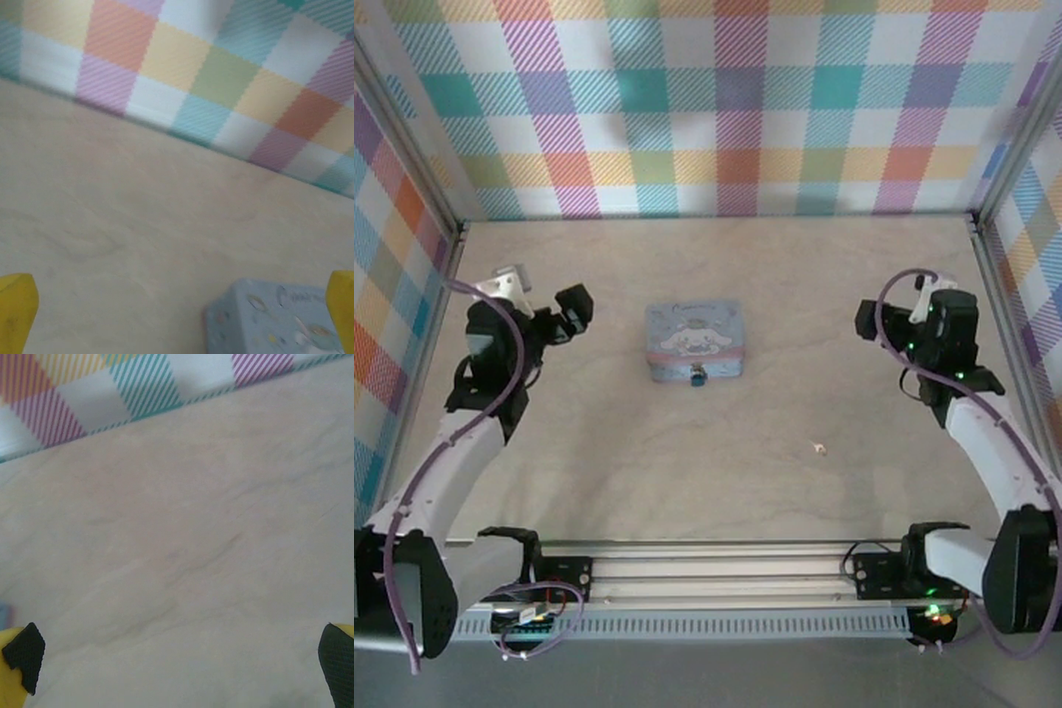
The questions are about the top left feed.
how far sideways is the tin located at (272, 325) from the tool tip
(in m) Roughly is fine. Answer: right 0.09 m
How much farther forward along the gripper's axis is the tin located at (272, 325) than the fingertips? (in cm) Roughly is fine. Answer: 11 cm
